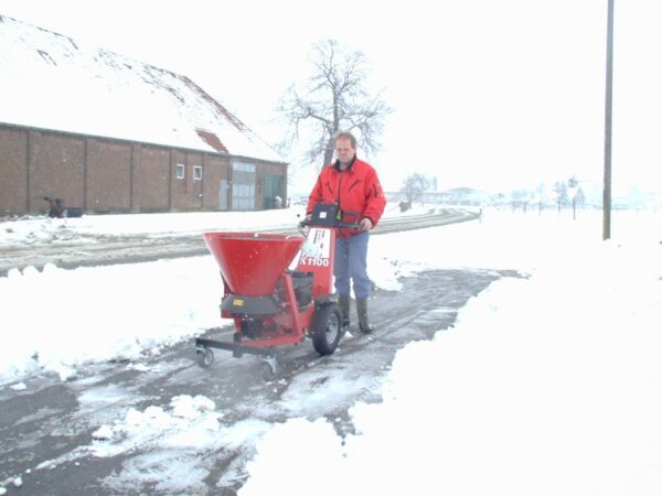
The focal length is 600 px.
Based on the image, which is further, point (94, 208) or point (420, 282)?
point (94, 208)

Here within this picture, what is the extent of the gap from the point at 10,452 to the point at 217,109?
116 feet

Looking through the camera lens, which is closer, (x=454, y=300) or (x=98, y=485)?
(x=98, y=485)

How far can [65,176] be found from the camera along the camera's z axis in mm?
23953

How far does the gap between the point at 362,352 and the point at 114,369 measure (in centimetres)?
200

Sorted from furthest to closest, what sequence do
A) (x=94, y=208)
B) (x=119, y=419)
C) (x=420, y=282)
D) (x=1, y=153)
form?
(x=94, y=208)
(x=1, y=153)
(x=420, y=282)
(x=119, y=419)

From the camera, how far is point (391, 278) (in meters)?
9.43

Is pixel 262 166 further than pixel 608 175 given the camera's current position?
Yes

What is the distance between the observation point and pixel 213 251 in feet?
14.9

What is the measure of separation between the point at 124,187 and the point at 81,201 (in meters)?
2.57

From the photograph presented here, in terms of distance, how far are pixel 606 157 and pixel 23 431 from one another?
54.1ft

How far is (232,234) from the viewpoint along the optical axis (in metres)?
4.77

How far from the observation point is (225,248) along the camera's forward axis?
438 centimetres

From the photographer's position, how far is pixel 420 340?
5617 mm

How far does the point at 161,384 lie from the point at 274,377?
78 centimetres

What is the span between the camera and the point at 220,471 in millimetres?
2902

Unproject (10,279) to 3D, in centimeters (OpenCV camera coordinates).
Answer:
(-319, 31, 600)

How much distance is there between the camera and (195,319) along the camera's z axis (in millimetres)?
6078

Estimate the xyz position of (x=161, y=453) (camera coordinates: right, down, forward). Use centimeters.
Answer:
(-86, 105, 308)

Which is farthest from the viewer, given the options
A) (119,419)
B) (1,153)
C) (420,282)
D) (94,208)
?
(94,208)

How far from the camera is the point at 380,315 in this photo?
6867 millimetres

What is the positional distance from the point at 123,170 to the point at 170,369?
78.6 ft

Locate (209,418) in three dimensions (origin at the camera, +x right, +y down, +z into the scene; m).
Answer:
(-0.72, 1.00, 3.55)
